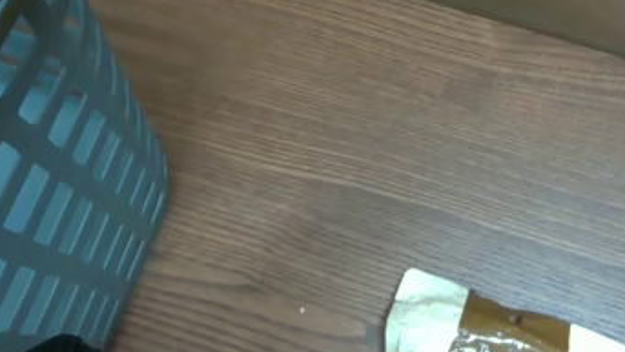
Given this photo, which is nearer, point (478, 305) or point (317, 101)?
point (478, 305)

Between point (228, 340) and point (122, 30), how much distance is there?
257mm

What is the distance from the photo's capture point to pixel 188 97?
45.8 cm

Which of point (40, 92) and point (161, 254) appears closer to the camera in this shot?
point (40, 92)

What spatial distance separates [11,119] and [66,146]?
4.4 centimetres

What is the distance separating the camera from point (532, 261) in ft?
1.281

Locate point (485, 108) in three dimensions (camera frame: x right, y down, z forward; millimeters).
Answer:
(130, -51, 432)

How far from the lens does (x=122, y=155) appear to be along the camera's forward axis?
312 mm

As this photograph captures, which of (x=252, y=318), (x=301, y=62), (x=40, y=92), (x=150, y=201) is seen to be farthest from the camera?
(x=301, y=62)

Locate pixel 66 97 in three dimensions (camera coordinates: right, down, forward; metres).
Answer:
(-0.093, -0.030, 0.238)

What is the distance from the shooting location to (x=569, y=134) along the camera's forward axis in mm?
419

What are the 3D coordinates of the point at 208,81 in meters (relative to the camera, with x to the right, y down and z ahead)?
(-0.077, -0.072, 0.462)

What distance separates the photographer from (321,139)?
1.433 ft

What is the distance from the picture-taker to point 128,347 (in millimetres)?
400

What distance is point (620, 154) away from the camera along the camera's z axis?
0.410 m

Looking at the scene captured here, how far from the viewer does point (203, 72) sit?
0.465 metres

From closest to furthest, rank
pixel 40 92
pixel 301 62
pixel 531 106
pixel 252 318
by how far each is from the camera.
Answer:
pixel 40 92, pixel 252 318, pixel 531 106, pixel 301 62

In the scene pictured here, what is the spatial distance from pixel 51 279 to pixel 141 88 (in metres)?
0.218

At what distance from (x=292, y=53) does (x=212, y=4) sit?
0.081 m

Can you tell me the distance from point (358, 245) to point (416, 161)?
2.93 inches

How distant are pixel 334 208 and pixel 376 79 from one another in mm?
107

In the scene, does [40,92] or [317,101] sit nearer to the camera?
[40,92]

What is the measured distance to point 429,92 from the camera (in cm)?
44.1
